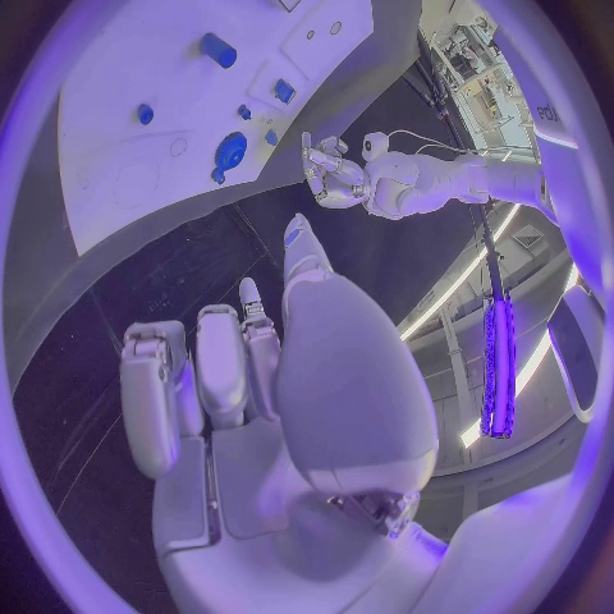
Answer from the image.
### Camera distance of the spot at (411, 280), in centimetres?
110.1 centimetres

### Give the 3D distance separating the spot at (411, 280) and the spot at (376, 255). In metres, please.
0.331 metres

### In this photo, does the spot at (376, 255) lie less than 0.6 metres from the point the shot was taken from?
No

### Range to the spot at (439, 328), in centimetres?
257.6 centimetres

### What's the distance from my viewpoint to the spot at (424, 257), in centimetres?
103.0 centimetres

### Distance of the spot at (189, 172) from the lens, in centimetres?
19.8 centimetres

